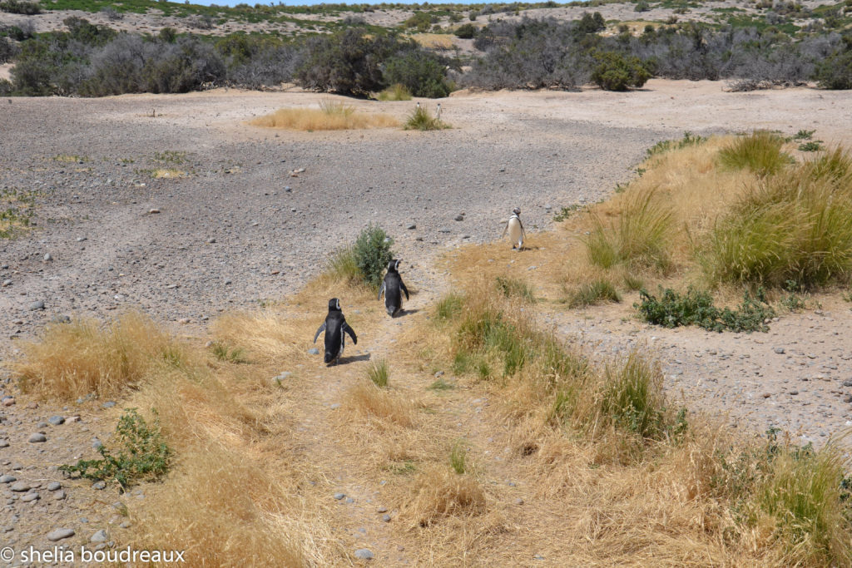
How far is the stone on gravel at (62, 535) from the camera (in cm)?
364.8
